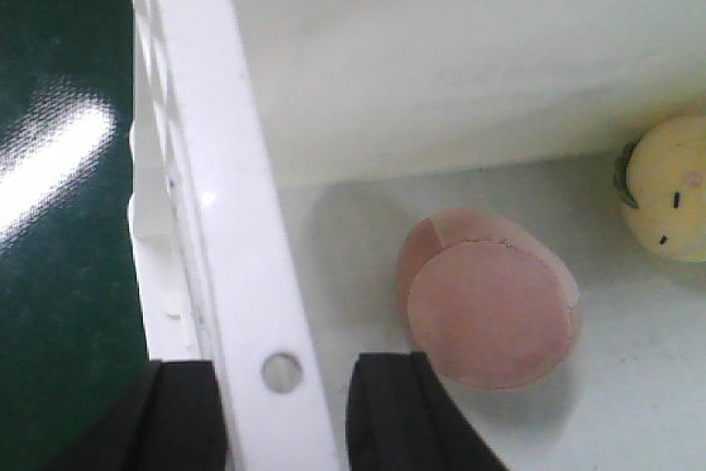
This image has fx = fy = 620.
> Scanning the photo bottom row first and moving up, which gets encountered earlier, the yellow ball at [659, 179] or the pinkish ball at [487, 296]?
the pinkish ball
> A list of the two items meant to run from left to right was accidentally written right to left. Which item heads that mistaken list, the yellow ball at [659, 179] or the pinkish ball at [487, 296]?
the yellow ball
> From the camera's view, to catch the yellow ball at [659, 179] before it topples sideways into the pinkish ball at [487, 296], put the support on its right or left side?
left
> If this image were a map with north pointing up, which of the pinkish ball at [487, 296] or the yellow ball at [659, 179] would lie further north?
the yellow ball
